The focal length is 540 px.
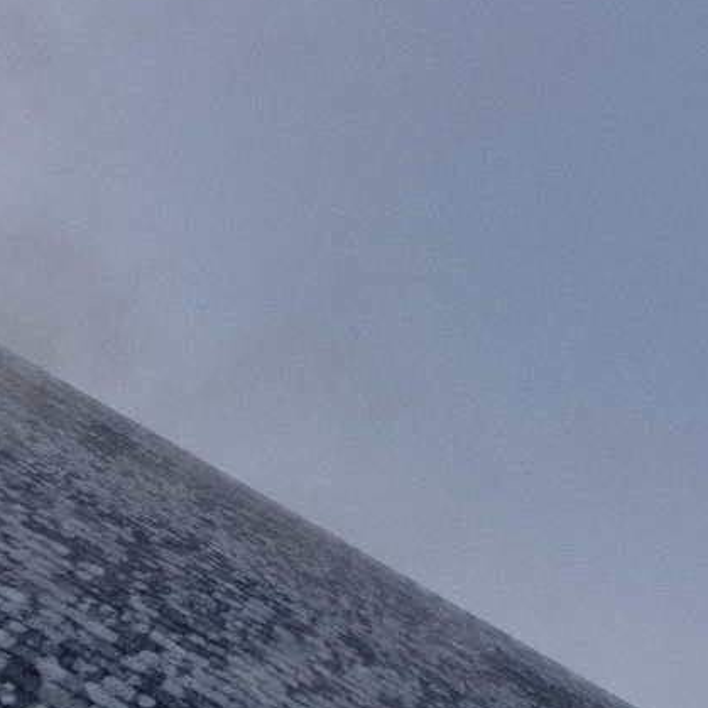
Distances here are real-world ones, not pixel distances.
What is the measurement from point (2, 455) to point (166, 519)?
7.34ft

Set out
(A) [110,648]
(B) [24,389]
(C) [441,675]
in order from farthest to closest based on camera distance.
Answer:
(B) [24,389], (C) [441,675], (A) [110,648]

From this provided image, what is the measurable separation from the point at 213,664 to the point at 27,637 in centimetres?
171

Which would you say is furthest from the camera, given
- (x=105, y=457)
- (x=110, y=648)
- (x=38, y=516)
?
(x=105, y=457)

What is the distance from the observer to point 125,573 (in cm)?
588

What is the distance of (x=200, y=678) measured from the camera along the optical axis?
196 inches

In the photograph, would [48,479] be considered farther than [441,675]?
No

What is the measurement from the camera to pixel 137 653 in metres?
4.88

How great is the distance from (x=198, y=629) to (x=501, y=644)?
19.3 ft

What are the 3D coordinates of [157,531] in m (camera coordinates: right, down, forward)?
(-2.59, 2.35, 7.07)

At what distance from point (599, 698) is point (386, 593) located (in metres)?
4.10

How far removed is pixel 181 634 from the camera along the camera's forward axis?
5.42 meters

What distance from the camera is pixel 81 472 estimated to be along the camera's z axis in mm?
7516

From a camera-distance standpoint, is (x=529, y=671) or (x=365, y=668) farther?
(x=529, y=671)

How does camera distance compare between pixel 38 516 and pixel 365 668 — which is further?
pixel 365 668

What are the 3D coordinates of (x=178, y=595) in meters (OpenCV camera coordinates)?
(-1.97, 2.71, 5.99)

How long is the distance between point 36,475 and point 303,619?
386 centimetres

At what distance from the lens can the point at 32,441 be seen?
7.62m

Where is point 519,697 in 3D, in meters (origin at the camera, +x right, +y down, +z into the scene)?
(2.39, 4.99, 7.89)

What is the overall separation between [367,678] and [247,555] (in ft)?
7.72

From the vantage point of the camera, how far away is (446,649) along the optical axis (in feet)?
26.6

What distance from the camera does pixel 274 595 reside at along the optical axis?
7.05m

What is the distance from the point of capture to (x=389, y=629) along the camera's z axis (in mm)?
7798
